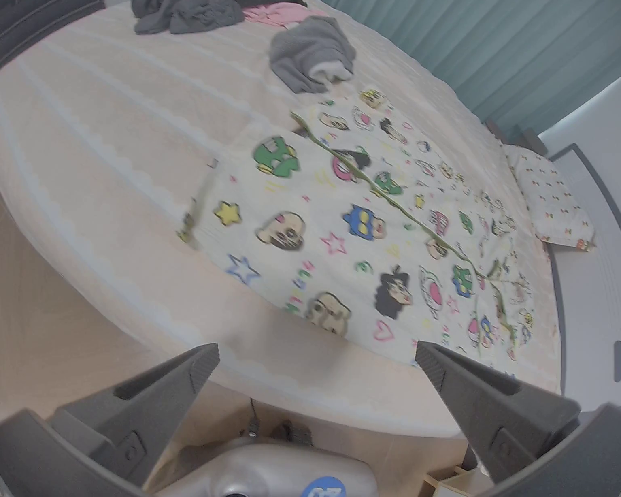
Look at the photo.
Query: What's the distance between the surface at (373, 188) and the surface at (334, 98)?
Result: 7.7 inches.
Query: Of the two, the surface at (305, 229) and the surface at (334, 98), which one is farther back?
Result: The surface at (334, 98).
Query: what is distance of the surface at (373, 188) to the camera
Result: 9.8 inches.
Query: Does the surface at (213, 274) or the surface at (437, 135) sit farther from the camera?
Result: The surface at (437, 135).
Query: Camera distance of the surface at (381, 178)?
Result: 10.5 inches.
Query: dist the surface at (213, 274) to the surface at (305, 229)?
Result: 3.6 inches.
